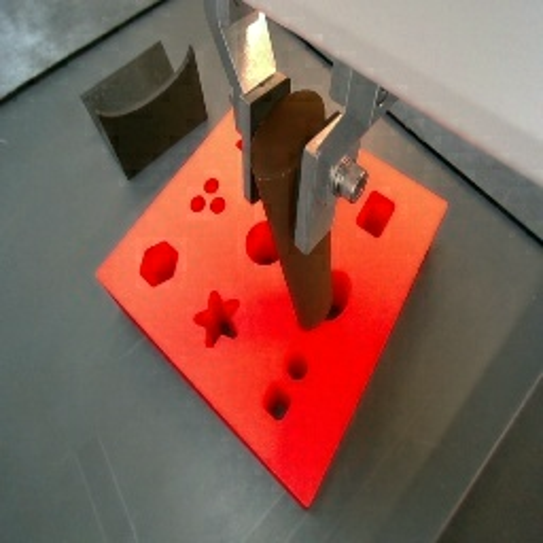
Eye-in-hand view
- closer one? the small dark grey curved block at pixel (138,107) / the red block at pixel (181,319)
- The red block
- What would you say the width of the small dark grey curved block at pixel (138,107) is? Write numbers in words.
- Twelve centimetres
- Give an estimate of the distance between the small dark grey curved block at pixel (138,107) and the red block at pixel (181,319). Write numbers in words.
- Twenty centimetres
